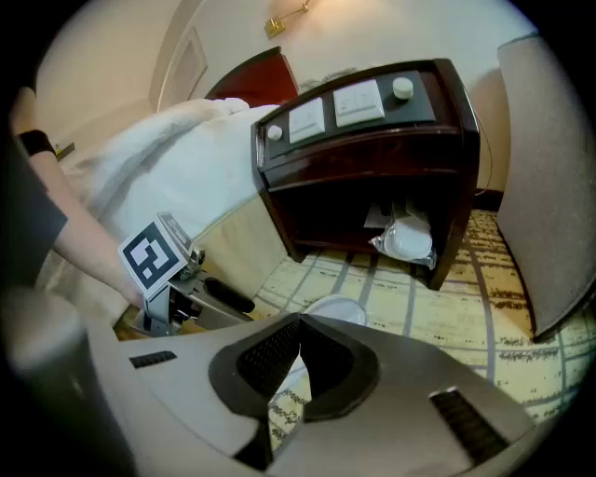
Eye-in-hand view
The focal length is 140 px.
What's the straight distance from the slippers at (339, 310) over to point (280, 239)? In cm, please. Answer in a sentence. Answer: Between the slippers at (339, 310) and point (280, 239), the distance is 34.8 cm.
Which of these is closer to the viewer: the slippers at (339, 310) or point (259, 245)? Answer in a sentence. Answer: Between point (259, 245) and the slippers at (339, 310), the nearer to the camera turns out to be the slippers at (339, 310).
Quick sanity check: point (398, 170) more than 8 cm out from the camera? Yes or no? Answer: Yes.
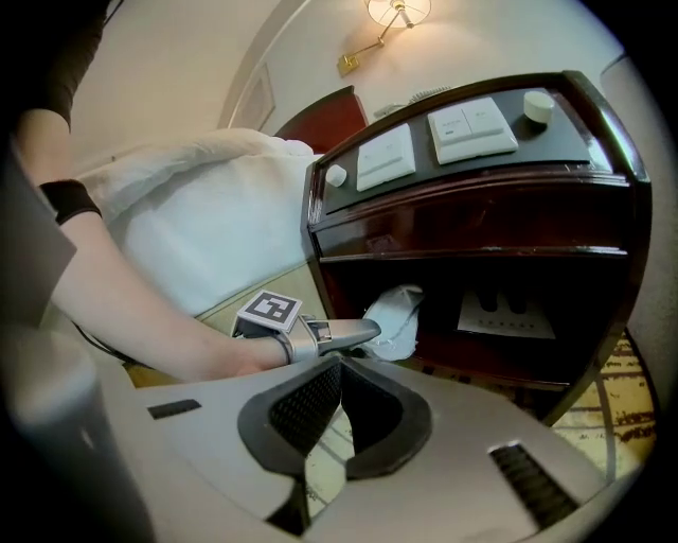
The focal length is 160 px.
What's the straight distance from point (430, 172) over to point (324, 152)? In cm, please. Answer in a sentence. Answer: Between point (430, 172) and point (324, 152), the distance is 83.7 cm.
Which of these is closer to the viewer: point (324, 152) or point (252, 208)? Answer in a sentence. Answer: Between point (252, 208) and point (324, 152), the nearer to the camera turns out to be point (252, 208).
Quick sanity check: point (380, 245) more than 34 cm out from the camera? Yes or no? Answer: No.
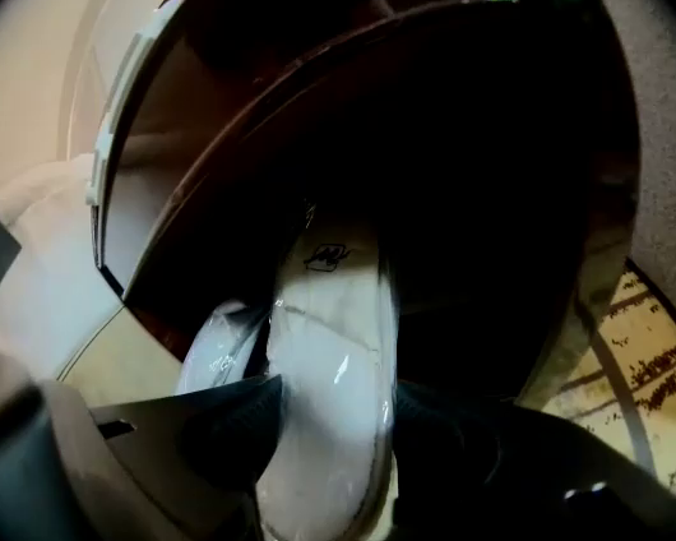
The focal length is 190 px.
What's the straight distance from point (185, 147) over to point (179, 352)? In cm, please. Answer in a sentence. Answer: Between point (185, 147) and point (179, 352), the distance is 36.2 cm.
Which of these is closer to the viewer: point (171, 331) or point (189, 169)? Answer in a sentence. Answer: Between point (189, 169) and point (171, 331), the nearer to the camera turns out to be point (189, 169).
Quick sanity check: point (214, 336) more than 10 cm out from the camera? Yes or no? Answer: Yes.
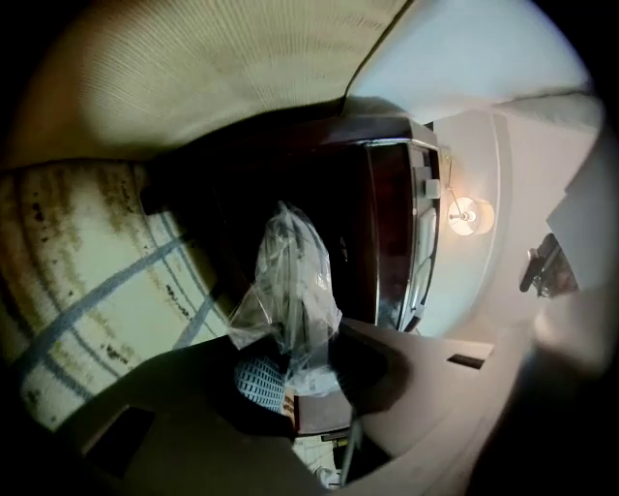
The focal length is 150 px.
What's the straight distance from point (178, 292) over to point (171, 273)? In cm, please. Answer in a sentence. Answer: Between point (178, 292) and point (171, 273), the distance is 3.0 cm.
Which of these is closer to the viewer: point (171, 273) or point (395, 296)? Answer in a sentence. Answer: Between point (395, 296) and point (171, 273), the nearer to the camera turns out to be point (171, 273).
Quick sanity check: point (170, 232) more than 8 cm out from the camera? Yes or no? Answer: Yes.
